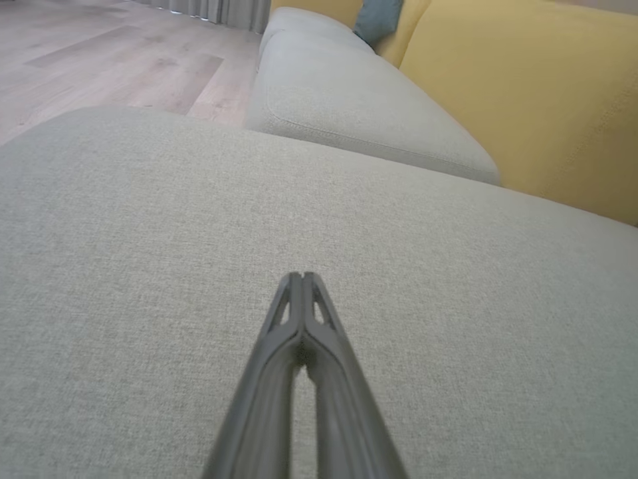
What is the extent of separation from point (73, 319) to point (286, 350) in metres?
0.162

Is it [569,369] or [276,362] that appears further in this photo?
[569,369]

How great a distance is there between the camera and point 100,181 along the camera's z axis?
262mm

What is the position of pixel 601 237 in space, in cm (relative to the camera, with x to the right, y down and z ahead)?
(38.9, -0.3, 45.6)

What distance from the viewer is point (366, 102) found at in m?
0.727

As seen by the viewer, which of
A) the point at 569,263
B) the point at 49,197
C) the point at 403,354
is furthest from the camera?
the point at 569,263

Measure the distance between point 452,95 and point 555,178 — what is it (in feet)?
1.665

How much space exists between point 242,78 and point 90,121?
5.775 ft

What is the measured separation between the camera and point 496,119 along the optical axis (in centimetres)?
84.6

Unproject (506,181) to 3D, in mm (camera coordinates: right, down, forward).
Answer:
(433, -135, 777)

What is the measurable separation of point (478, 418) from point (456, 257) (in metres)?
0.146

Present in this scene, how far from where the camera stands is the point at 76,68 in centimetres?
137.3

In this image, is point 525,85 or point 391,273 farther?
point 525,85

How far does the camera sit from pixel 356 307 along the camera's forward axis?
0.229 m

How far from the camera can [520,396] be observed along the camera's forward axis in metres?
0.214

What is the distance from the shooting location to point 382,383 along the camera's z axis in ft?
0.635

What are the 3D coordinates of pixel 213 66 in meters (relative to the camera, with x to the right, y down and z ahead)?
(-0.634, -1.044, 1.946)

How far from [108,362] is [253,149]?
0.283 metres

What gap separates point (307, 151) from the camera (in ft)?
1.397

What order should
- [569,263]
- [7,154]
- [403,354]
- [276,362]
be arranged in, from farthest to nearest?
1. [569,263]
2. [7,154]
3. [403,354]
4. [276,362]

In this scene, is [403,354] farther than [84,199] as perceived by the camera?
No

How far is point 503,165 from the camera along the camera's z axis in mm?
793

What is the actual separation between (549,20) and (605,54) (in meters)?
0.231
